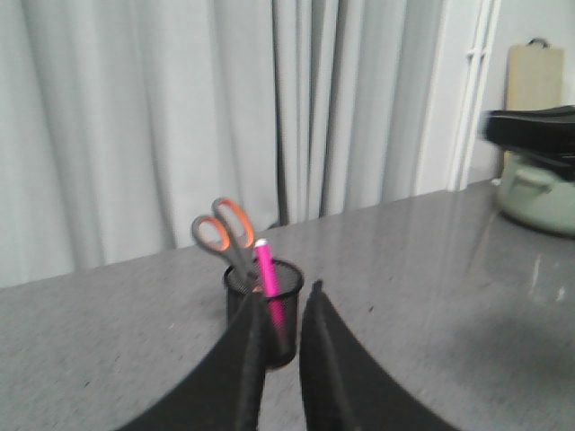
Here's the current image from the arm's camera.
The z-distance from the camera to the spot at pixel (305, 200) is ninety-one centimetres.
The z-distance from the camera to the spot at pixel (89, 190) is sixty-four centimetres.
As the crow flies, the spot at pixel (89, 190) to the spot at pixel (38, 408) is thirty-one centimetres.
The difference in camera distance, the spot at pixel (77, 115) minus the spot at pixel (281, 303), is fourteen centimetres.
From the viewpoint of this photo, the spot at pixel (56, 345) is fifty-one centimetres away.
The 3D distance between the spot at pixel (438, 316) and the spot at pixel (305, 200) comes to thirty-eight centimetres.
